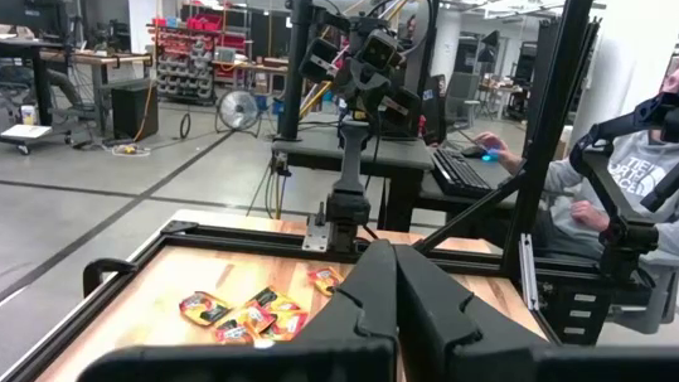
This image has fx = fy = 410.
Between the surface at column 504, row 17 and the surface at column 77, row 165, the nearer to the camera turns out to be the surface at column 77, row 165.
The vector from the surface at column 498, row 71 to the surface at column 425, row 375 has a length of 4.18 metres.
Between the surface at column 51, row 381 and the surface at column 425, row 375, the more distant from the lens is the surface at column 51, row 381.
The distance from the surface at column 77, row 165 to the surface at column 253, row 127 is 1.50 metres.
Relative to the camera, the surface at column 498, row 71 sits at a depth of 3.79 metres.
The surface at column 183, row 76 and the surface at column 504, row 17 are 3.05 metres apart.
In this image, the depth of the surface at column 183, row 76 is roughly 3.95 metres.
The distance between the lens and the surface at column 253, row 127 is 3.84 metres.
